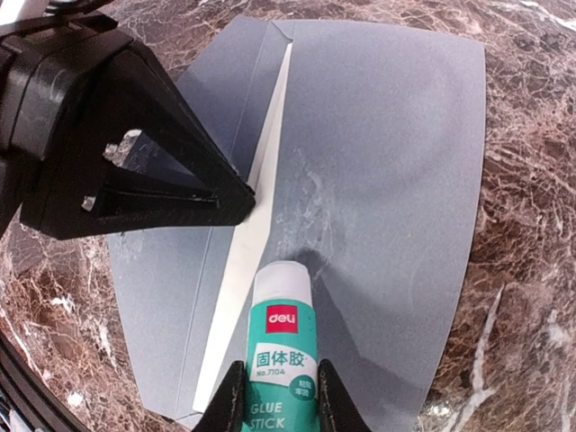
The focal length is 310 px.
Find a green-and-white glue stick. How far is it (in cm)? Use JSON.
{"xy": [283, 346], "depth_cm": 8.3}
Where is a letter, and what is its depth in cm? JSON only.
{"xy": [256, 216], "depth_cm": 13.2}
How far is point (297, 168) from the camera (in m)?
0.13
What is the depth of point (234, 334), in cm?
12.7
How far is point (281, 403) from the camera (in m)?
0.07
